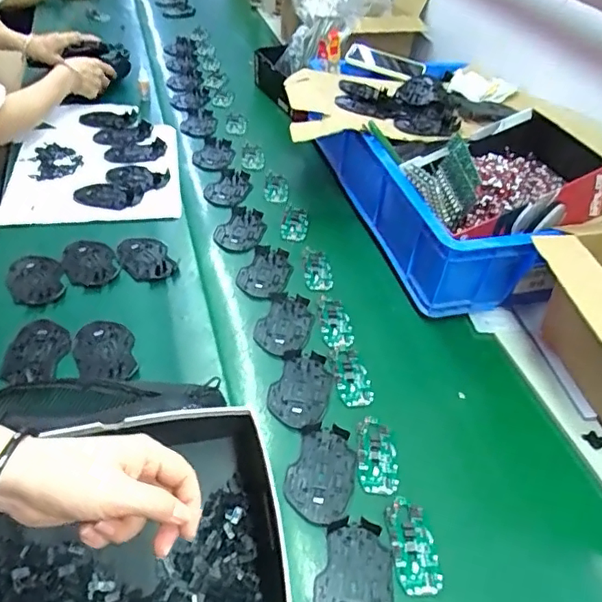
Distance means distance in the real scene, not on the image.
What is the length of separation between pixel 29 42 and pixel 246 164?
570 millimetres

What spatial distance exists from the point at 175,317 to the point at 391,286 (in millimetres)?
336

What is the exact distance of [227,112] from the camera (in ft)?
4.142

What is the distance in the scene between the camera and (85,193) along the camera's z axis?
0.973 meters

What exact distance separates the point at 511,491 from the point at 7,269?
763mm

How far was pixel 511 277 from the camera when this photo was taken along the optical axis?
801 millimetres

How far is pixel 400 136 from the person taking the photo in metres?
0.958

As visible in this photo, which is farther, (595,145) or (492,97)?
(492,97)

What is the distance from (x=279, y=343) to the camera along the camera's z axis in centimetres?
76.0

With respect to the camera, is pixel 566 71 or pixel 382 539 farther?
pixel 566 71

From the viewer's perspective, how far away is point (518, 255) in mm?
759

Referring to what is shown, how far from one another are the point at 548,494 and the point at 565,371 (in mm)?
173

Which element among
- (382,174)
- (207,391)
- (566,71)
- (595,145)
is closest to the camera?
(207,391)

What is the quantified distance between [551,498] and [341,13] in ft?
3.893

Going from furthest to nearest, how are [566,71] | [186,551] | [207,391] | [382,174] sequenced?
[566,71]
[382,174]
[207,391]
[186,551]

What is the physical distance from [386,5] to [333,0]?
13.9 centimetres

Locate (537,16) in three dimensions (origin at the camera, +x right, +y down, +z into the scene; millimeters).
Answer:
(433, -522, 1009)

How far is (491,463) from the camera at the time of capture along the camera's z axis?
0.677m

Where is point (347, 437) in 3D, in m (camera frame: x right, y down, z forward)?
(0.055, 0.163, 0.655)

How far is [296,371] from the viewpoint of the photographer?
2.428 feet

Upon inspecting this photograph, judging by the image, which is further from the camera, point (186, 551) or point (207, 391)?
point (207, 391)

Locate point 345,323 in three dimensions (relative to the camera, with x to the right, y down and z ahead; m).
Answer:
(0.065, 0.032, 0.799)

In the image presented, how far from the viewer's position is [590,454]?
0.670m
